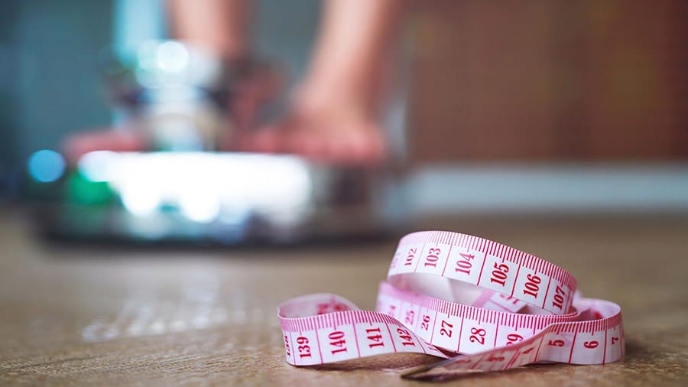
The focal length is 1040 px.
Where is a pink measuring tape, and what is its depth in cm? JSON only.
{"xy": [458, 313], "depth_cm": 28.8}
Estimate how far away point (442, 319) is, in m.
0.289
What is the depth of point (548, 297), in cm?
28.9
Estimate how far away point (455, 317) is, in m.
0.288
